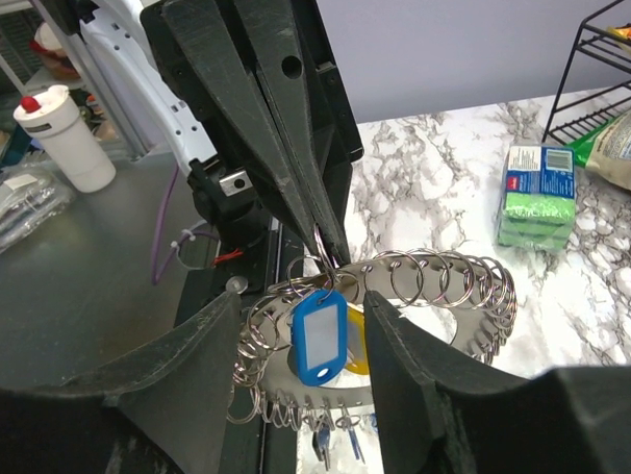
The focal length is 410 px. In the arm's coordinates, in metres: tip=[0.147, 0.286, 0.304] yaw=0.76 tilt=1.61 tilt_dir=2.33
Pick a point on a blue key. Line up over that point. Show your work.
Blue key: pixel (320, 338)
Spot straight below the gripper: (300, 300)
Gap right in the picture ≈ 0.005 m
Gap up in the picture ≈ -0.010 m
Picture right, in the arm's axes = (cos(yaw), sin(yaw)) = (cos(0.76), sin(0.76)) = (0.725, 0.689)
Picture up, in the arm's axes = (-sin(yaw), cos(yaw)) = (-0.689, 0.725)
Move = gap right * picture right + gap up * picture up = 0.005 * (0.725, 0.689) + (-0.010) * (-0.689, 0.725) = (0.011, -0.004) m
New position = tip + move = (0.147, 0.286) + (0.011, -0.004) = (0.158, 0.282) m
Length of the move = sqrt(0.011^2 + (-0.004)^2) = 0.012 m
Lined up before moving (within 0.02 m)? 0.012 < 0.02, so yes
